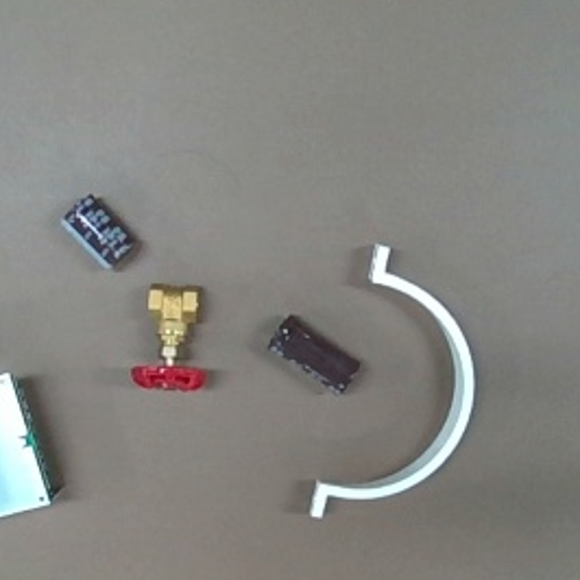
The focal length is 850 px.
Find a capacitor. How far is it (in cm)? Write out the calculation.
Position in the image: (99, 230)
Opposite edges: (73, 205), (127, 259)
Apparent size = sqrt((127 - 73)^2 + (259 - 205)^2) = 76 px
Real size ≈ 5.2 cm
Depth = focal length * real size / apparent size = 850 * 5.2 / 76 = 58.2 cm
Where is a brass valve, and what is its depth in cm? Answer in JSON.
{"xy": [171, 328], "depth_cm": 58.9}
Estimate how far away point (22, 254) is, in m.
0.61
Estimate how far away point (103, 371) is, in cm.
62.3
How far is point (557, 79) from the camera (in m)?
0.57
